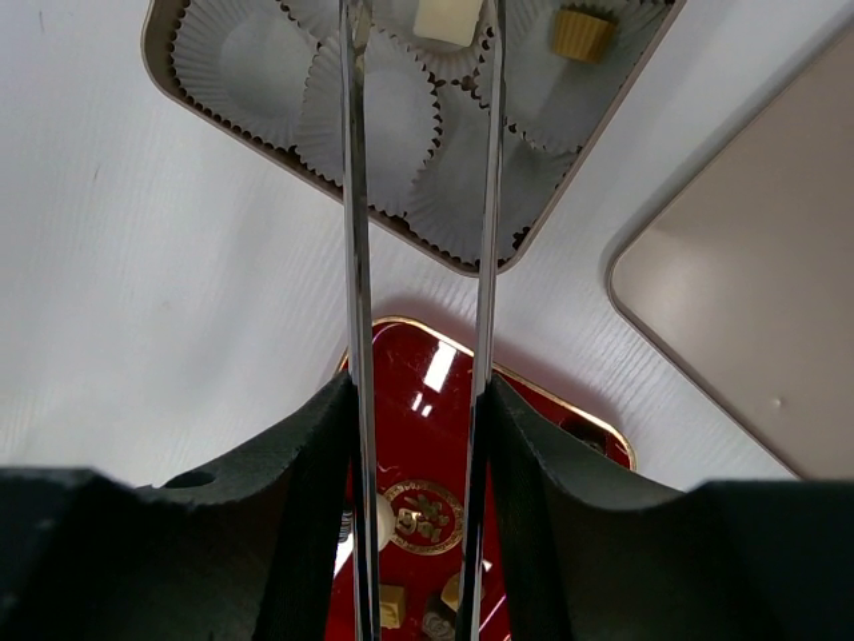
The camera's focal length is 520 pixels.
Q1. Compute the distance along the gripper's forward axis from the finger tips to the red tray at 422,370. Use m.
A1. 0.085 m

